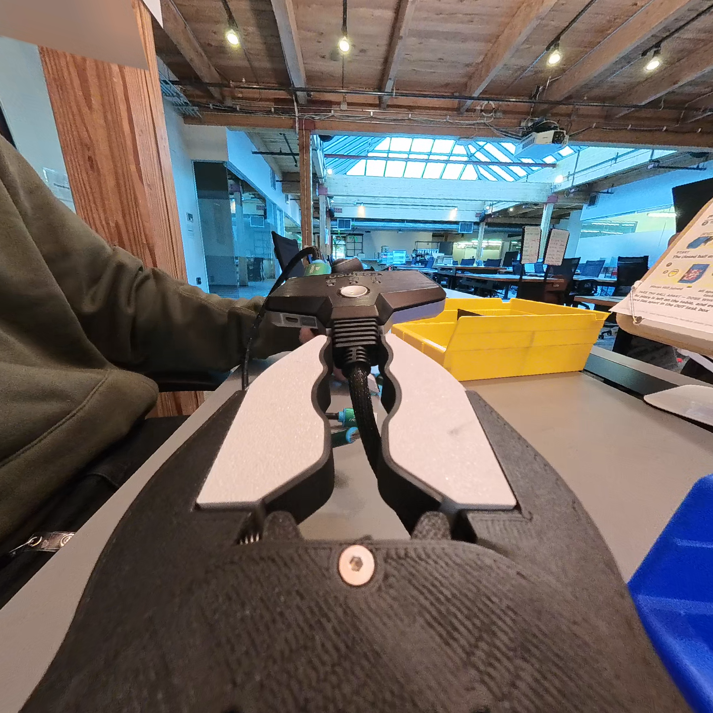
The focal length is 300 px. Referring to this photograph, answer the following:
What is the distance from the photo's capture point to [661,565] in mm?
109

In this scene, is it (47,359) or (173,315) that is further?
(173,315)

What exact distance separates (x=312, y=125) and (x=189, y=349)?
5.639m

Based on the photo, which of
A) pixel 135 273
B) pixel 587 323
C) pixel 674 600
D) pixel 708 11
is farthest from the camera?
pixel 708 11

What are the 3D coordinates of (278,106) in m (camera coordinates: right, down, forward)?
(-1.190, -3.830, 4.574)

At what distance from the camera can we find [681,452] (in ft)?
0.966

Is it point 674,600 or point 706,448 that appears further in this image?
point 706,448

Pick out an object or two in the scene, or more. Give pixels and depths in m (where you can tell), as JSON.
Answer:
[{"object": "green plug", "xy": [317, 267]}, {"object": "switch", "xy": [357, 299], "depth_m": 0.152}]

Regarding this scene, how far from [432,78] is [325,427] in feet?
19.556

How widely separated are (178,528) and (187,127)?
6.374m

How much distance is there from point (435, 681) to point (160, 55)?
235.19 inches

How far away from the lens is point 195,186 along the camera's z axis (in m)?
5.000

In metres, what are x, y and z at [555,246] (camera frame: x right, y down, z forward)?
(1.888, -1.049, 2.840)

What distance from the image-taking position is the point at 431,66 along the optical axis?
4.080 metres

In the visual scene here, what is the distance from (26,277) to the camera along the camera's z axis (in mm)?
257

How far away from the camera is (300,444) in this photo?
0.076m

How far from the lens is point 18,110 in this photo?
2298 mm

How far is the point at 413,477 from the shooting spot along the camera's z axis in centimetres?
6.8
